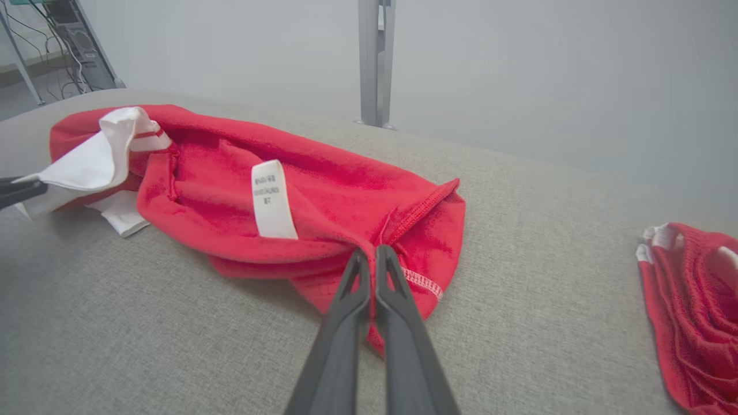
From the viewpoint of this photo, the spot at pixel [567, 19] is 44 centimeters away.
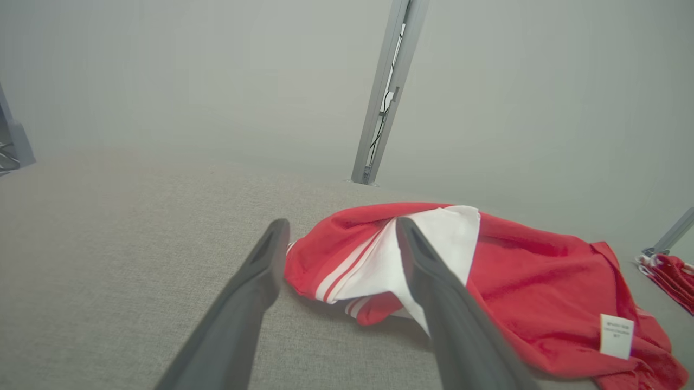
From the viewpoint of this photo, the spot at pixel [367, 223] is 24 centimeters away.
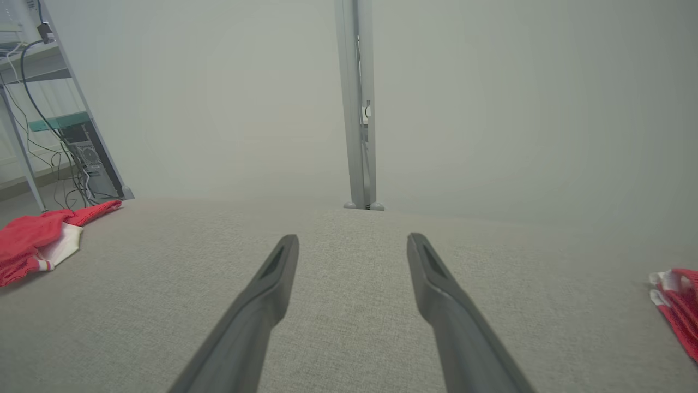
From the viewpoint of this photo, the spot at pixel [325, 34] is 59 centimeters away.
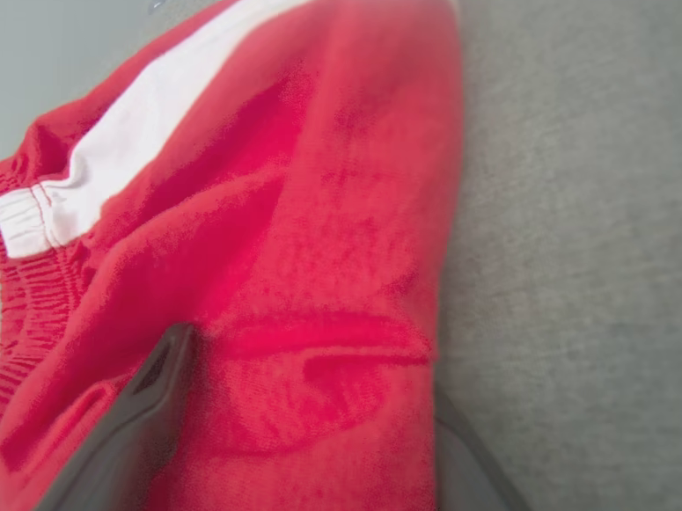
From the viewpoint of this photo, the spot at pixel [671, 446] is 7 centimeters away.
